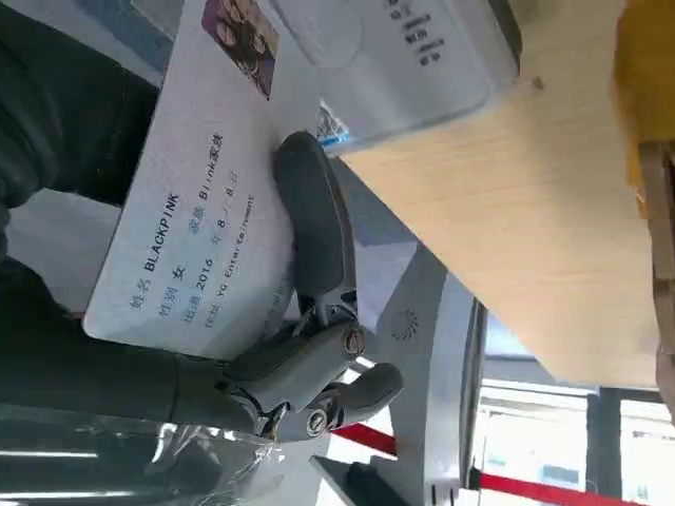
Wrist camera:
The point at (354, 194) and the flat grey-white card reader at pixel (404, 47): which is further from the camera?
The point at (354, 194) is farther.
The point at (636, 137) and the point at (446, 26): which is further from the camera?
The point at (446, 26) is farther.
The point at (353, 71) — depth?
Roughly 13.2 cm from the viewpoint.
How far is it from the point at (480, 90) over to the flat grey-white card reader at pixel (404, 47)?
Roughly 2.5 cm.
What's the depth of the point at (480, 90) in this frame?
Depth: 12.8 cm.
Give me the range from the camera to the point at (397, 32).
11.7 cm, roughly.
